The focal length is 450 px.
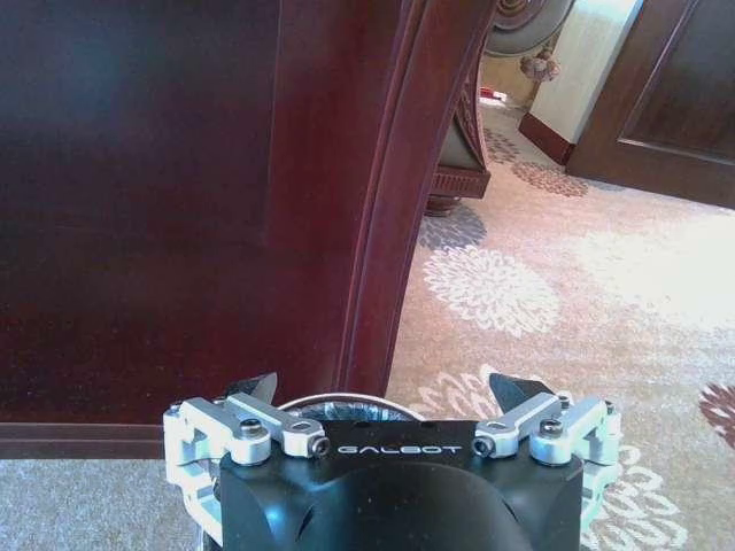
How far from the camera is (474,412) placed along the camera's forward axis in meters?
0.77

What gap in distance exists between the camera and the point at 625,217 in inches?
59.60

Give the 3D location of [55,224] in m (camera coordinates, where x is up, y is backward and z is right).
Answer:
(0.052, -0.423, -0.291)

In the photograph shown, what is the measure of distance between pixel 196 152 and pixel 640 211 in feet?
5.35

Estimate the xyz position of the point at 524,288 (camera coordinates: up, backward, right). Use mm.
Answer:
(-23, -1075, 388)

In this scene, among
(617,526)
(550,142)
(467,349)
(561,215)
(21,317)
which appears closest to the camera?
(21,317)

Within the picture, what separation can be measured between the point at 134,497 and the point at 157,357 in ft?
0.63

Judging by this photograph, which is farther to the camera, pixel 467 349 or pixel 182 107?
pixel 467 349

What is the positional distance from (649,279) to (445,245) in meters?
0.58

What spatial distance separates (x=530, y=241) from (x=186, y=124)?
3.483 ft

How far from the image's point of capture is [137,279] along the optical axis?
1.542 ft

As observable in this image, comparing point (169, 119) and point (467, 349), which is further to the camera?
point (467, 349)

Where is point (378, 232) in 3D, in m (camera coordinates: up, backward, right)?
(0.051, -0.494, 0.018)

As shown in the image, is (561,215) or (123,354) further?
(561,215)

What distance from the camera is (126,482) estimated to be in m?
0.58

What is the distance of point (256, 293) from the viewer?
506mm

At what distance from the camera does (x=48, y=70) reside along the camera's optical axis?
356 millimetres

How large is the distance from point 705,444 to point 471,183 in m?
0.74

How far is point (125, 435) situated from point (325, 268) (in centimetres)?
35.4

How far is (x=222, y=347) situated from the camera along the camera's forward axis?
21.17 inches

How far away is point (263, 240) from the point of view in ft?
1.55

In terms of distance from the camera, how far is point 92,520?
21.18 inches

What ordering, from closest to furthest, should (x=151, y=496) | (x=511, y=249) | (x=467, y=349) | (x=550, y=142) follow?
(x=151, y=496) < (x=467, y=349) < (x=511, y=249) < (x=550, y=142)
